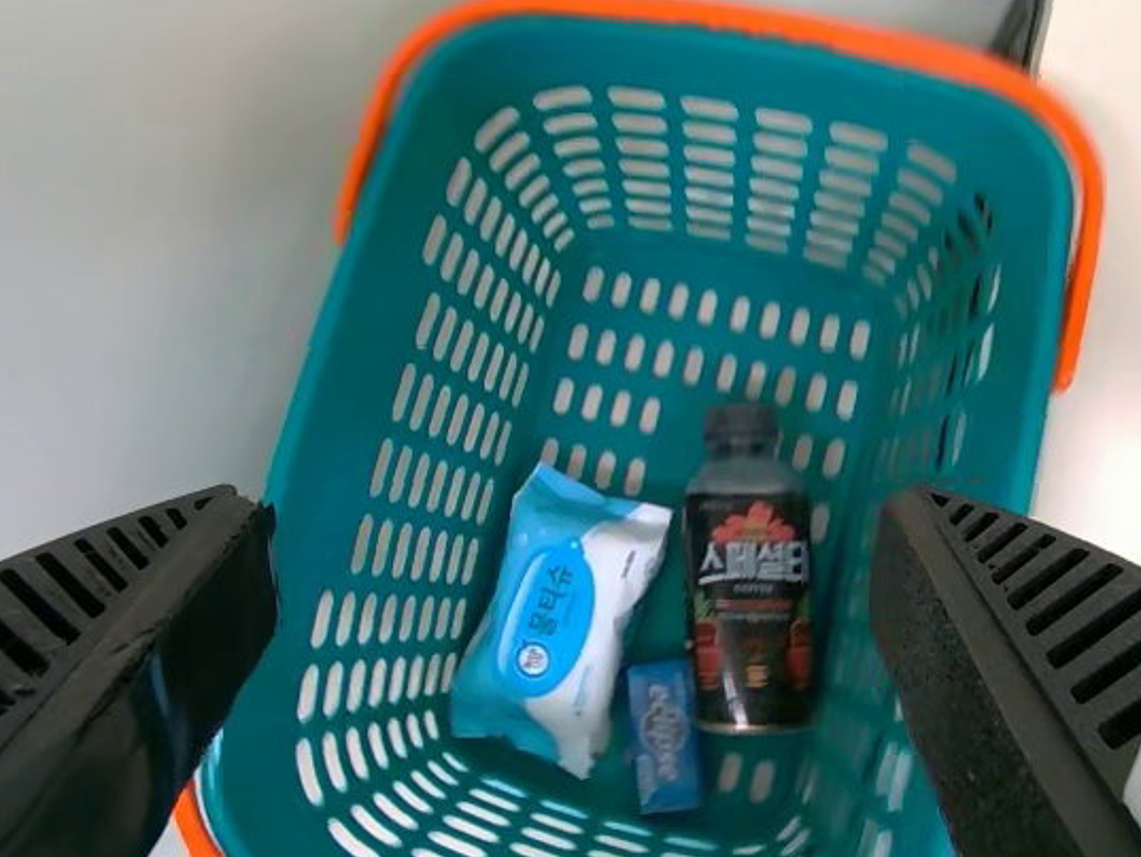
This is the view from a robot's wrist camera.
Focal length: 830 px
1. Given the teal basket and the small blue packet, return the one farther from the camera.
small blue packet
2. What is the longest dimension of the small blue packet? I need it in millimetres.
77
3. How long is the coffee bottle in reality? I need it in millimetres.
163
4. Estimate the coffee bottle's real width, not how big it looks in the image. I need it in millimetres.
62
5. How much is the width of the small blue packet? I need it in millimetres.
36
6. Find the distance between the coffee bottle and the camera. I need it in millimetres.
402
